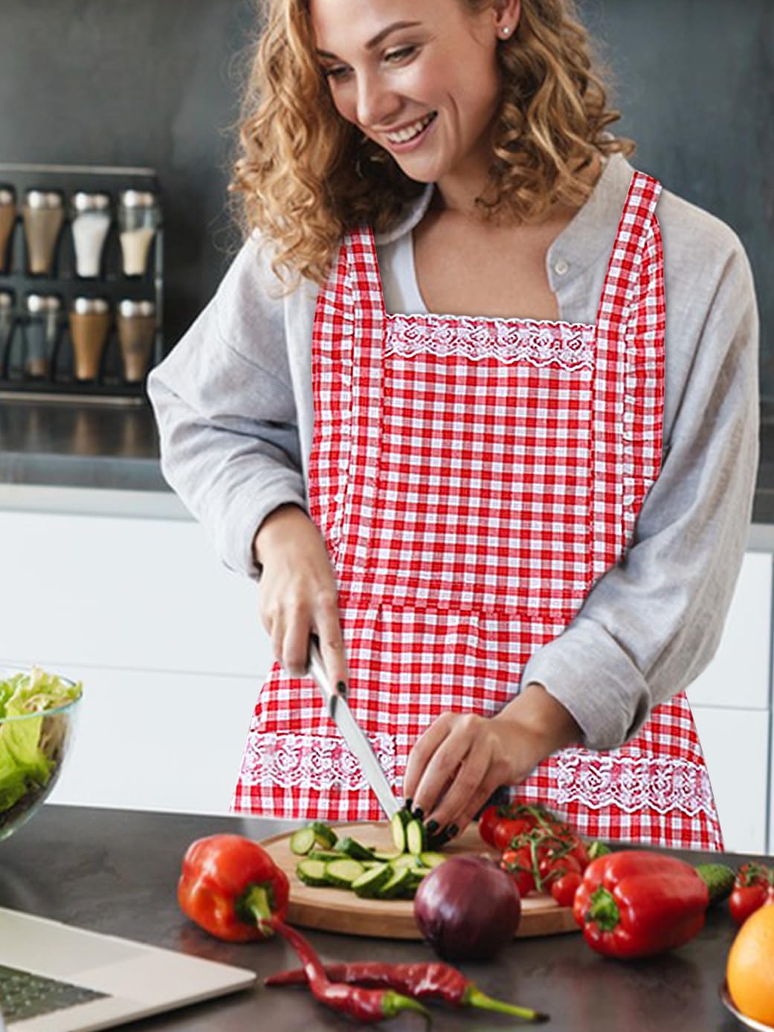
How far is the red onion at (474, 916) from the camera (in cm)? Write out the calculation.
Opposite edges: (413, 909), (521, 909)
Physical size: about 6.1 cm
Size in pixels = 521 - 413 = 108 px
Focal length: about 2940 px
Depth = focal length * physical size / size in pixels = 2940 * 6.1 / 108 = 166.1 cm
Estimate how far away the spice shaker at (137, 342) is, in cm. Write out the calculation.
Opposite edges: (137, 300), (137, 383)
Physical size: about 10.5 cm
Size in pixels = 383 - 300 = 83 px
Depth = focal length * physical size / size in pixels = 2940 * 10.5 / 83 = 371.9 cm
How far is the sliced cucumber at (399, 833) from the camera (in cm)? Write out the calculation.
Opposite edges: (400, 806), (400, 854)
Physical size: about 3.0 cm
Size in pixels = 854 - 806 = 48 px
Depth = focal length * physical size / size in pixels = 2940 * 3.0 / 48 = 183.8 cm
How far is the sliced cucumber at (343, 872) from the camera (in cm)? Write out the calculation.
Opposite edges: (325, 870), (366, 870)
Physical size: about 2.5 cm
Size in pixels = 366 - 325 = 41 px
Depth = focal length * physical size / size in pixels = 2940 * 2.5 / 41 = 179.3 cm
